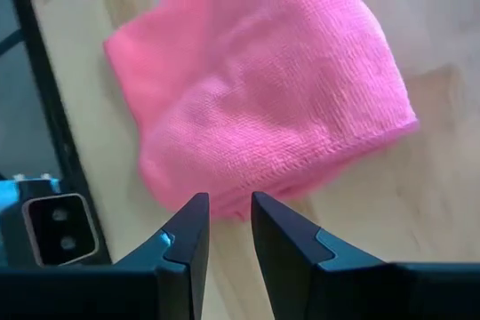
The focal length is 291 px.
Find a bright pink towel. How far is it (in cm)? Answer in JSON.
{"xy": [264, 106], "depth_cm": 14.2}
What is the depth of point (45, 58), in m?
0.240
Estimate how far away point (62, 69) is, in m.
0.232
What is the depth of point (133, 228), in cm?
20.2
